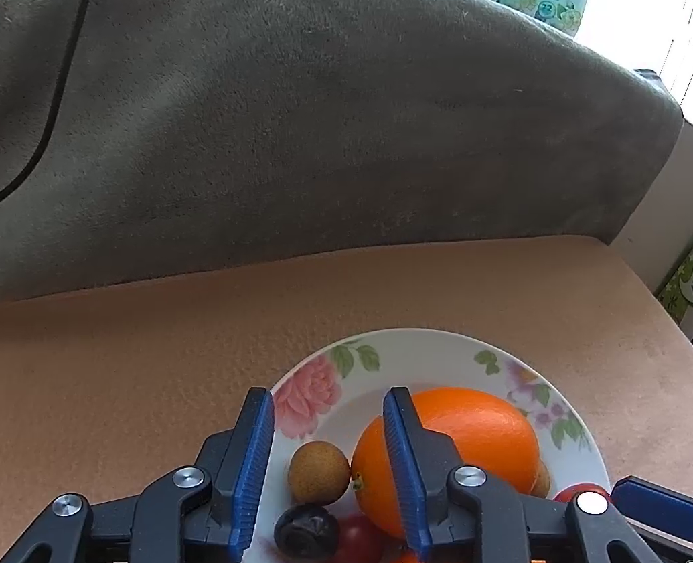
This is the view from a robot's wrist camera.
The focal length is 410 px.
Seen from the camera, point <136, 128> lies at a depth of 149 mm.
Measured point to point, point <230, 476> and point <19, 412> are 160 mm apart.
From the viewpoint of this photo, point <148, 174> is 160 mm away.
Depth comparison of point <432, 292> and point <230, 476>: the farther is point <432, 292>.
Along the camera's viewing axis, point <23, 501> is 122 mm out.
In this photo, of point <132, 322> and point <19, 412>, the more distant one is point <132, 322>.
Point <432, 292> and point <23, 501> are 264 mm apart.
